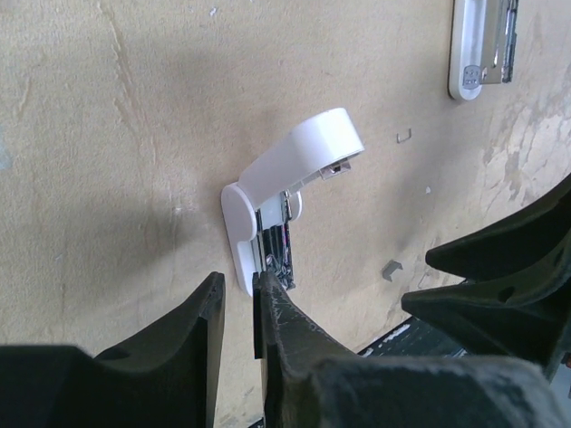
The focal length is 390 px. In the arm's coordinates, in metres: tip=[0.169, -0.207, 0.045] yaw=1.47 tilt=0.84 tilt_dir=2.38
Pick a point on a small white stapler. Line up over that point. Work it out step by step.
Small white stapler: at (319, 147)
Going straight down, the gripper lands at: (201, 254)
Gap right in the picture ≈ 0.008 m
Gap up in the picture ≈ 0.051 m
Picture right, in the arm's axes = (cos(yaw), sin(yaw)) = (cos(1.47), sin(1.47)) = (0.101, 0.995)
Picture up, in the arm's axes = (-sin(yaw), cos(yaw)) = (-0.995, 0.101)
Move = gap right × picture right + gap up × picture up = 0.008 × (0.101, 0.995) + 0.051 × (-0.995, 0.101) = (-0.050, 0.013) m
Target = tip + move = (0.169, -0.207) + (-0.050, 0.013) = (0.119, -0.194) m
Distance to move = √((-0.050)² + 0.013²) = 0.052 m
Lined up to begin with (within 0.02 m)? 0.052 ≥ 0.02, so no
